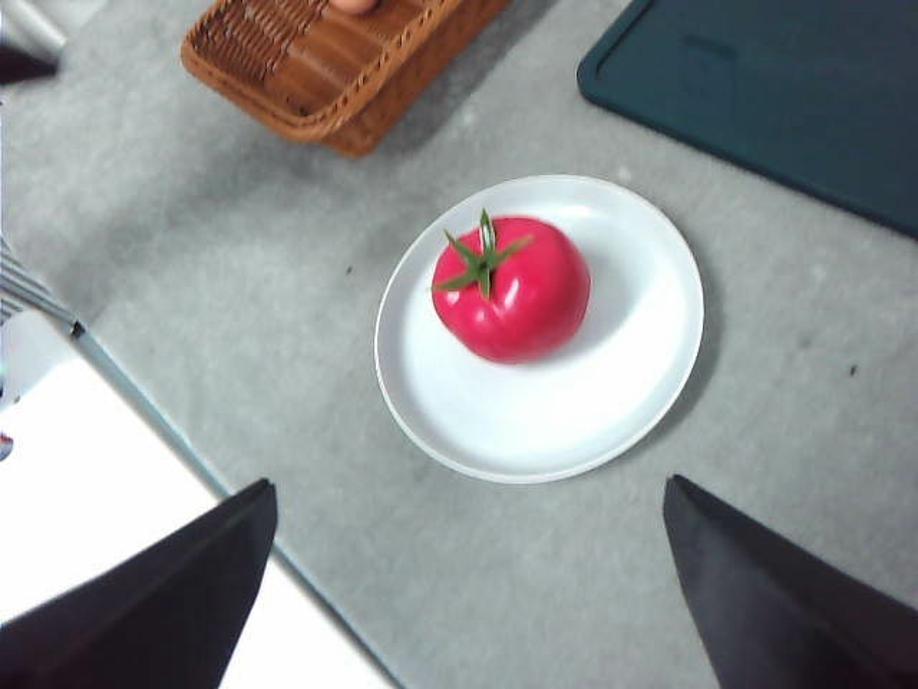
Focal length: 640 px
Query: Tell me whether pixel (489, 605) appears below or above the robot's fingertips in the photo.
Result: Pixel (489, 605) appears below the robot's fingertips in the photo.
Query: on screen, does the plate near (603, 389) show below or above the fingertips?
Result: The plate near (603, 389) appears above the fingertips in the picture.
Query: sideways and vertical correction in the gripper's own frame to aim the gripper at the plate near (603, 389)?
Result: The gripper should go 70 millimeters right and 76 millimeters down.
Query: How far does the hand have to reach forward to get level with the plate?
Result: 208 millimeters from the fingertips.
